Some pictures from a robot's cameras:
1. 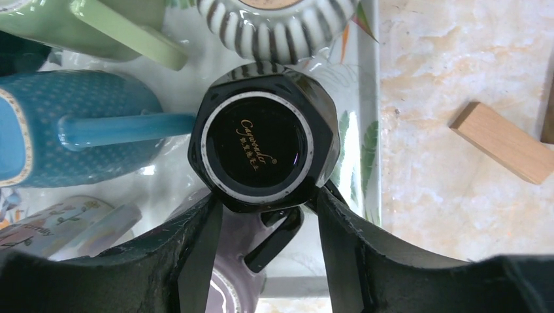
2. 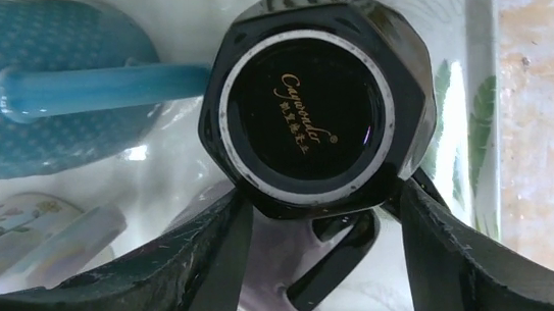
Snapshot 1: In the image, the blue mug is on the left.
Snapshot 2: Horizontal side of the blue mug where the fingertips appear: right
